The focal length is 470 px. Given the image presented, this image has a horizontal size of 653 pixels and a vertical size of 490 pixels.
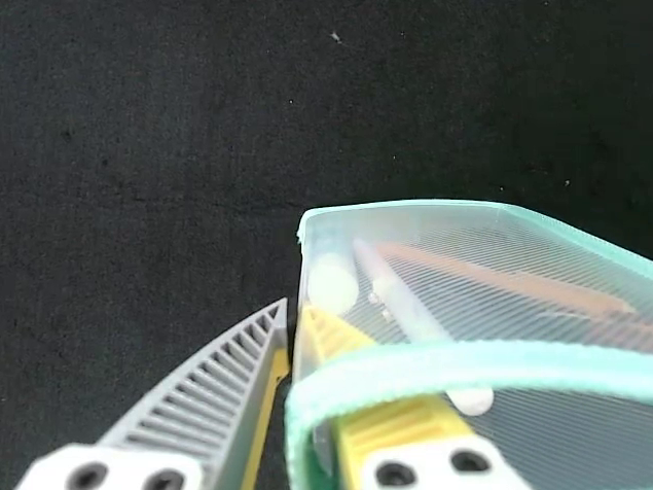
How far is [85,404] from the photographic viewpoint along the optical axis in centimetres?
25.2

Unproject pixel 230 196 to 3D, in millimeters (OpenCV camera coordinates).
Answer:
(-50, -26, 245)

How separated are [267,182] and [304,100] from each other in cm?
4.7

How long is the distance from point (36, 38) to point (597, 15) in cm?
29.3

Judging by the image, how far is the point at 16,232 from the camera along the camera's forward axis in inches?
9.69

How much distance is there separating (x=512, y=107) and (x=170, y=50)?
180 mm

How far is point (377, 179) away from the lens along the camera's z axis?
0.25 m

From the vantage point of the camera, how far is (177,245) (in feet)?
0.81

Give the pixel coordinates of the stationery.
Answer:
[403,306]

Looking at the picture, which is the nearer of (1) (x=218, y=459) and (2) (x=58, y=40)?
(1) (x=218, y=459)

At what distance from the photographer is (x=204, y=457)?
0.08 m

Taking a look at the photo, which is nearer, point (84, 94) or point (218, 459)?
point (218, 459)

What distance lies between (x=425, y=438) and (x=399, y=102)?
0.20m

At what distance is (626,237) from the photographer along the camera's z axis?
0.25 meters

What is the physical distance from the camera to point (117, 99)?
24.2 centimetres

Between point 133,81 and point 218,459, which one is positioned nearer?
point 218,459

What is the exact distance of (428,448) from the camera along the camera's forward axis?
75mm

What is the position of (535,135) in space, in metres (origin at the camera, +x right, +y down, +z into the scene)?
(0.108, -0.057, 0.246)
